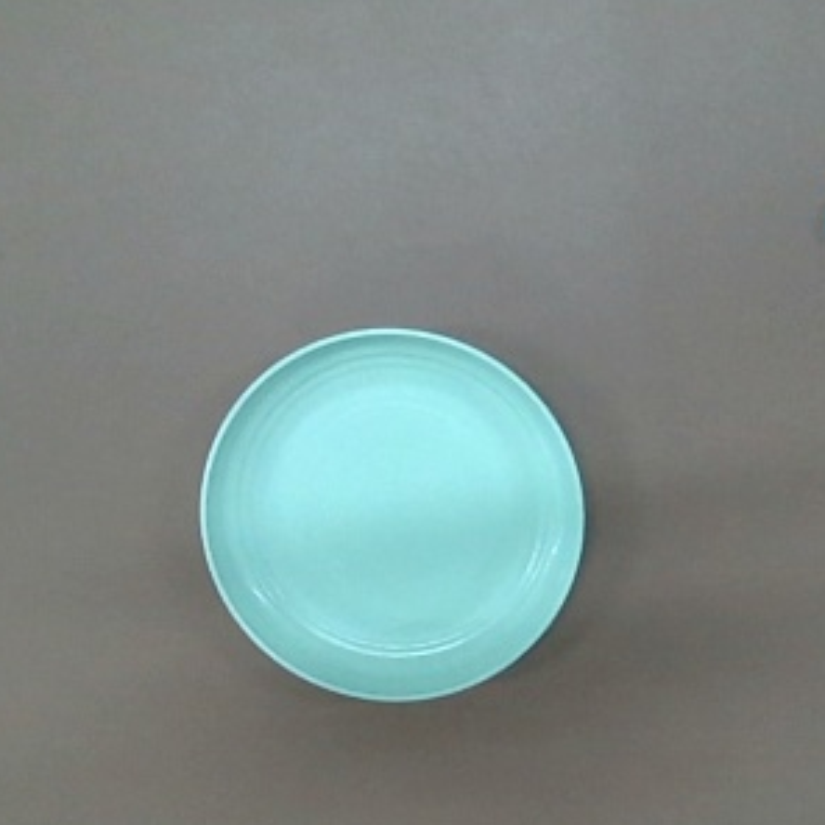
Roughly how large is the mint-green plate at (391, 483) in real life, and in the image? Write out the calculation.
True span ≈ 19.7 cm
Edge pixels: (202, 515), (581, 515)
Apparent span = 581 - 202 = 379 px
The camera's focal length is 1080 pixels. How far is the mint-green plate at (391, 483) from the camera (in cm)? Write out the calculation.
Distance = focal length * true span / apparent span = 1080 * 19.7 / 379 = 56.1 cm
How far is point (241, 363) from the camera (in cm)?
56.8
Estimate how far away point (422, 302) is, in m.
0.559
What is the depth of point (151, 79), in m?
0.540
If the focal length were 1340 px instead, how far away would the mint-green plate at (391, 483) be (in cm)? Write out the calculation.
Distance = focal length * true span / apparent span = 1340 * 19.7 / 379 = 69.7 cm
